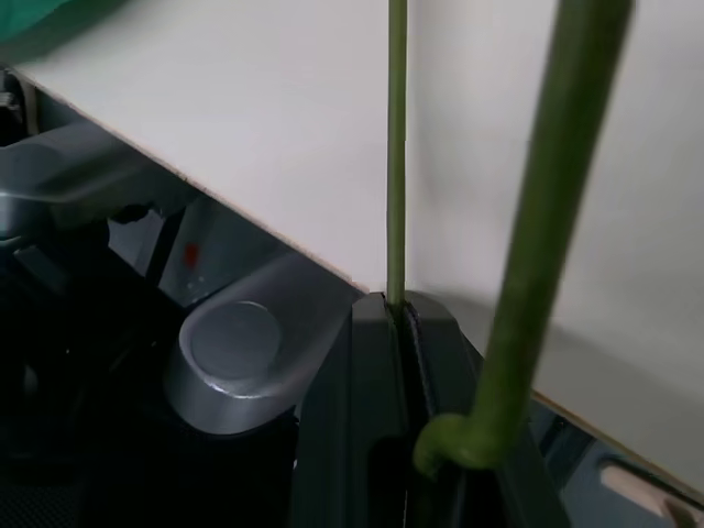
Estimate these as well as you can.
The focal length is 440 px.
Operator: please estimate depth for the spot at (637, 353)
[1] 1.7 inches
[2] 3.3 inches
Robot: 2
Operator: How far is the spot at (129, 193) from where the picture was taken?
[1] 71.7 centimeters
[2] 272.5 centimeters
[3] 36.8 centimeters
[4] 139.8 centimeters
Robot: 3
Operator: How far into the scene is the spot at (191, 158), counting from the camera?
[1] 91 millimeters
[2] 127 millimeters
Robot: 2
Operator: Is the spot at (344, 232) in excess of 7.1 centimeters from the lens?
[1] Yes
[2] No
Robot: 1
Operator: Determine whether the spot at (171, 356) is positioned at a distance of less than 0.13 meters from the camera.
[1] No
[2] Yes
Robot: 1
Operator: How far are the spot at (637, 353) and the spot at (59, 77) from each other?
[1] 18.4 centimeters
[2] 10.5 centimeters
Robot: 1
